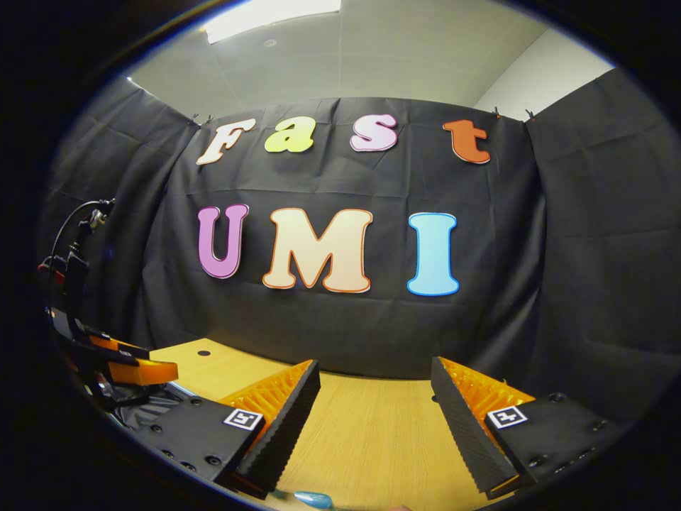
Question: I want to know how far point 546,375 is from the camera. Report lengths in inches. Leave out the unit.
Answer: 18.7

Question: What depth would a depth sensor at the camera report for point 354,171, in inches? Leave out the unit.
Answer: 31.7

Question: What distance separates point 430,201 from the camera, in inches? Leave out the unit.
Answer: 29.1

